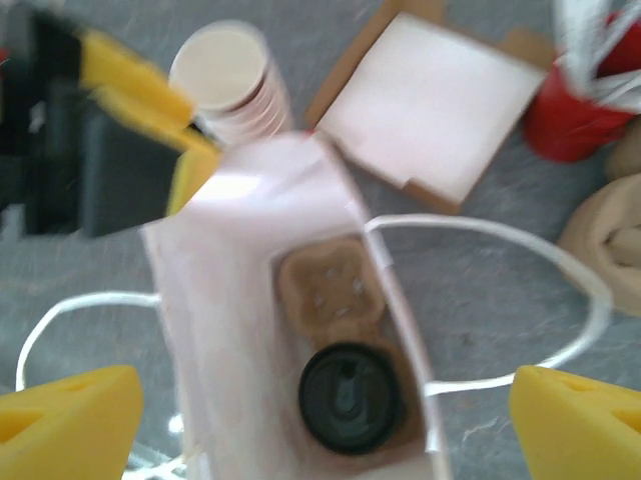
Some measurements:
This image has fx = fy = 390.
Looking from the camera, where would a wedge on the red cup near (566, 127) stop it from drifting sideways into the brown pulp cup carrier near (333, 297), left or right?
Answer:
left
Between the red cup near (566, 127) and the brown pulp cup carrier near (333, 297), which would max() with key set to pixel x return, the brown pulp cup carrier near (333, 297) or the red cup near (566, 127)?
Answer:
the red cup
